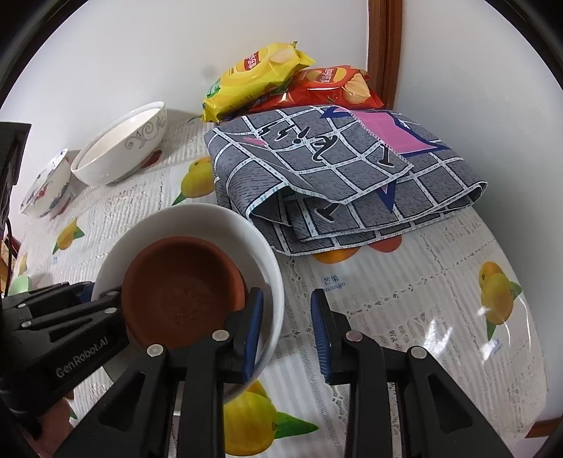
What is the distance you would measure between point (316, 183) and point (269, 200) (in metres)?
0.041

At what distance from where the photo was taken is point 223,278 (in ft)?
0.398

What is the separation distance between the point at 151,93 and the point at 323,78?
32.8 cm

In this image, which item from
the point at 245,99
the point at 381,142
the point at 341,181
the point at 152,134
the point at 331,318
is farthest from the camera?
the point at 245,99

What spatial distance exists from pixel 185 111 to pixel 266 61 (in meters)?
0.216

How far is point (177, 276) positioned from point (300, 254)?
8.3cm

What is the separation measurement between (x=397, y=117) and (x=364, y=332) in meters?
0.258

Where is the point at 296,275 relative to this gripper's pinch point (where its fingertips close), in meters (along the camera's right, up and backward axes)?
(0.007, 0.010, -0.033)

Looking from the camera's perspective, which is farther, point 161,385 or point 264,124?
point 264,124

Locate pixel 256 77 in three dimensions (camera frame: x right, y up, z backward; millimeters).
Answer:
(-42, 230, -243)

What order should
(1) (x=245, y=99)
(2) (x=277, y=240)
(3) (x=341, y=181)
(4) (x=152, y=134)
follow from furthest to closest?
(1) (x=245, y=99), (4) (x=152, y=134), (3) (x=341, y=181), (2) (x=277, y=240)

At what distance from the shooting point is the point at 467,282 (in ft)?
0.469

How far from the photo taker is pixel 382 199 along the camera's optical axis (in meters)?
0.174

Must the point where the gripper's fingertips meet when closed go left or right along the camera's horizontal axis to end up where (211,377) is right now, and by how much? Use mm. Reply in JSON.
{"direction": "left", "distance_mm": 24}

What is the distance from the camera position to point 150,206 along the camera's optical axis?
22.1cm

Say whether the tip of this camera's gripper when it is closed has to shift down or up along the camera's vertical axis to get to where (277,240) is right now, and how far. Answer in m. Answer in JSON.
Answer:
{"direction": "up", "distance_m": 0.037}

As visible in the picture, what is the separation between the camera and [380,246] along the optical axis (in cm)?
17.0

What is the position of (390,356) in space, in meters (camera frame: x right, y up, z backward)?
(0.038, -0.041, -0.064)

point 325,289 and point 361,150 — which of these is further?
point 361,150

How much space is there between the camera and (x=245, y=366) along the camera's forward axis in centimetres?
6.4

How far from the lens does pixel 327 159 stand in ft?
0.643

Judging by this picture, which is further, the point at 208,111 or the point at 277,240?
the point at 208,111

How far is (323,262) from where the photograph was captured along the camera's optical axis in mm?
167

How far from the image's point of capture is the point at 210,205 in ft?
0.413

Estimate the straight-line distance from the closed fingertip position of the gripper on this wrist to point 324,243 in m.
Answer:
0.052

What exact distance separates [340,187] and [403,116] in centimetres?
18.5

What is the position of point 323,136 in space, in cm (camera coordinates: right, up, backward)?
(4.0, 11.0, -20.9)
